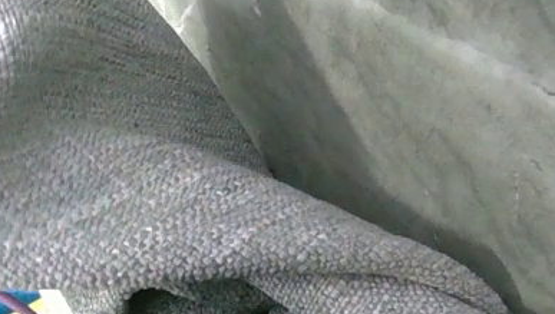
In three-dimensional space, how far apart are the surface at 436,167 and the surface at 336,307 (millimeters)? 27 mm
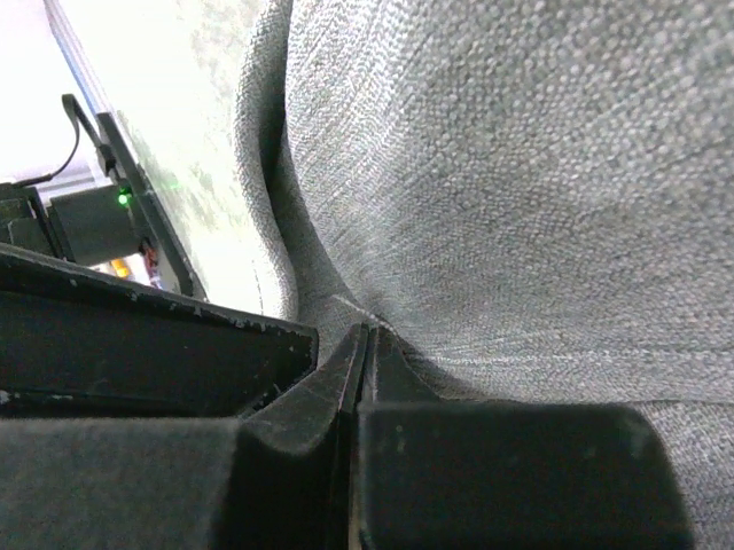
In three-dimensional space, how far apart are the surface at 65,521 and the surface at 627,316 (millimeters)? 72 mm
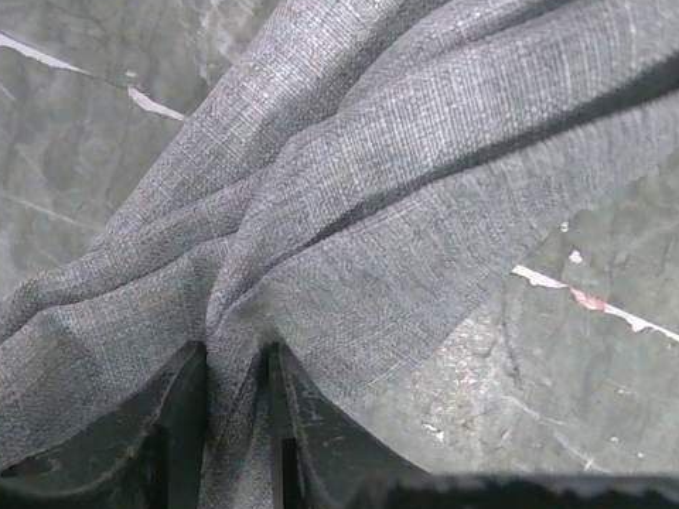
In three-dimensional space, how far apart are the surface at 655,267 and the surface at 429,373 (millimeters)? 65 mm
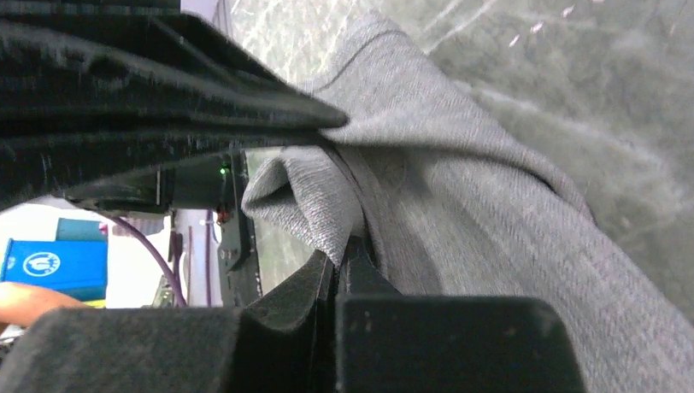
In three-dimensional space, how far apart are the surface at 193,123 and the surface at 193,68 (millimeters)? 24 mm
